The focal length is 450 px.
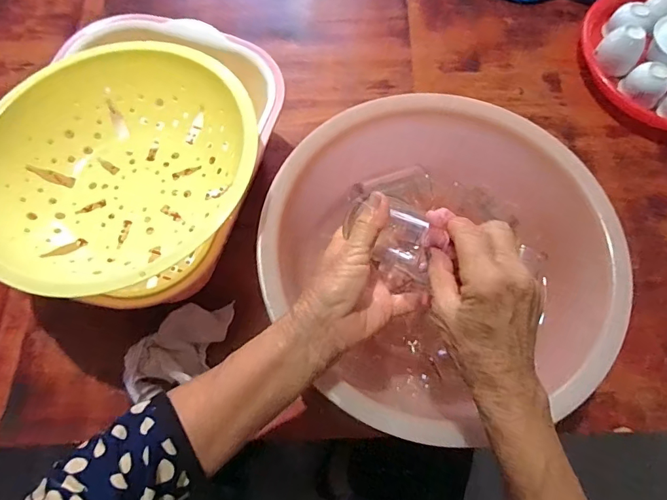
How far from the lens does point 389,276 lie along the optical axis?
1.289ft

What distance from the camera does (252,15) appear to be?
2.124 ft

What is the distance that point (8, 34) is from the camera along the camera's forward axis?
0.619 metres

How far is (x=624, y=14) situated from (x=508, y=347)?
0.583m

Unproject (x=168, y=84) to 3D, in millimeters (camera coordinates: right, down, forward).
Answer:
(-165, -166, 452)

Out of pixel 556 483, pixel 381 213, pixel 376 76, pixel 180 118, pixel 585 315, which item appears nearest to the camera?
pixel 556 483

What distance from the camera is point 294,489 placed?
23.07 inches

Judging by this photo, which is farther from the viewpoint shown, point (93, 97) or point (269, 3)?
point (269, 3)

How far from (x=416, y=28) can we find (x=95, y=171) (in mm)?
465

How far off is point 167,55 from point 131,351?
11.35 inches

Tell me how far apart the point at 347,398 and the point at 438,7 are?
1.880 feet

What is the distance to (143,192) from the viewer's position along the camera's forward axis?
44.2 centimetres

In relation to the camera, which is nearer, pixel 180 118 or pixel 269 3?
pixel 180 118

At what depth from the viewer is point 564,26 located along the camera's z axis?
64.7cm

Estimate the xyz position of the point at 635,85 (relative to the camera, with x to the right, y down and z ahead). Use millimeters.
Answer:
(393, -214, 588)

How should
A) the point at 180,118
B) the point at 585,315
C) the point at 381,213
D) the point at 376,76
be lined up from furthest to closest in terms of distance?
the point at 376,76, the point at 180,118, the point at 585,315, the point at 381,213

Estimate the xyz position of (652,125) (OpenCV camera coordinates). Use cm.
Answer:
(41.6, -16.2, 58.7)

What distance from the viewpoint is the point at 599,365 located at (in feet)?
1.226

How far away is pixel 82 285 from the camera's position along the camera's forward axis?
1.083ft

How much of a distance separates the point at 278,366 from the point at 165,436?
0.278 ft

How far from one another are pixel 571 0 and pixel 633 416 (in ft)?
1.886

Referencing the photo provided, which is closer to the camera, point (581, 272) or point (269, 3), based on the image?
point (581, 272)

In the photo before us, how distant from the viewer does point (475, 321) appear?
0.921 ft
